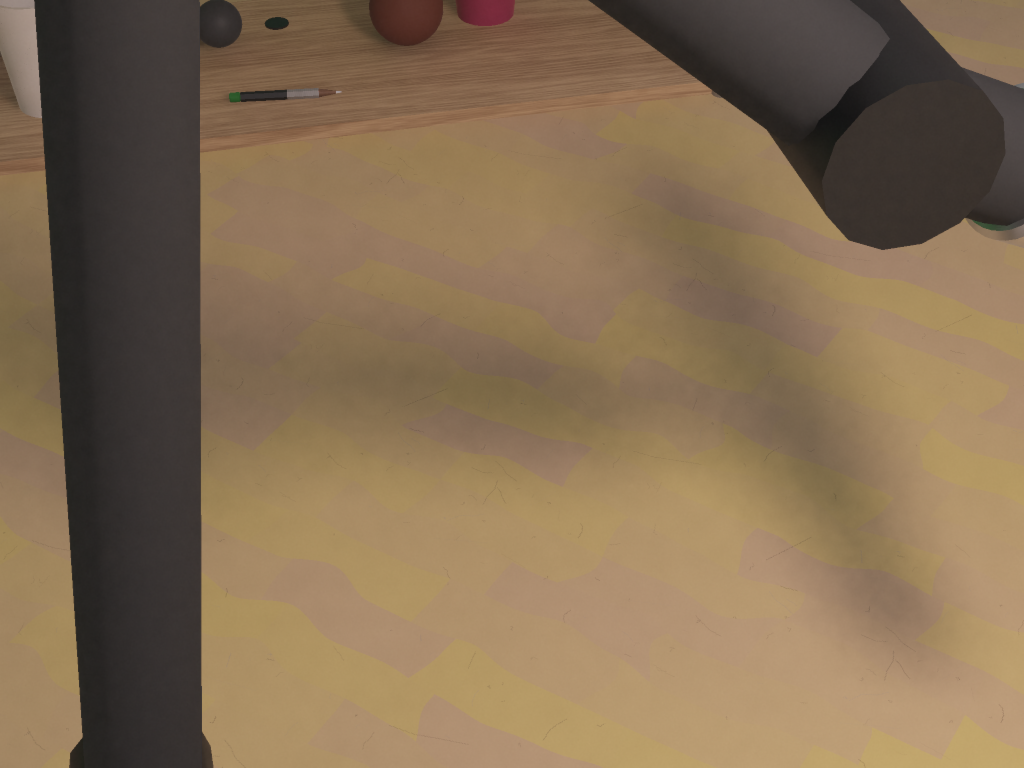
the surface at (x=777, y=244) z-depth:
1340 millimeters
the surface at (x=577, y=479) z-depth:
1130 millimeters
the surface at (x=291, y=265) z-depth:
1321 millimeters
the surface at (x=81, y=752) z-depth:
775 millimeters
